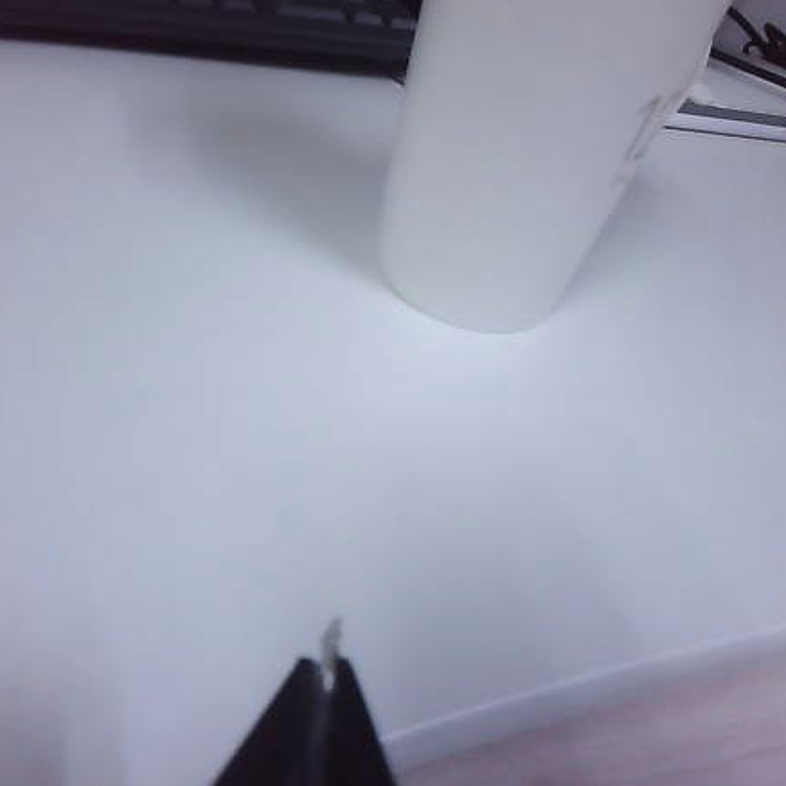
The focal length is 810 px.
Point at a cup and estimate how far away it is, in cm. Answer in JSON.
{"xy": [565, 35], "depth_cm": 20.7}
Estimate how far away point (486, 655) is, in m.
0.18
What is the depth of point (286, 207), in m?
0.30
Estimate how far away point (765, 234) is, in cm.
39.4
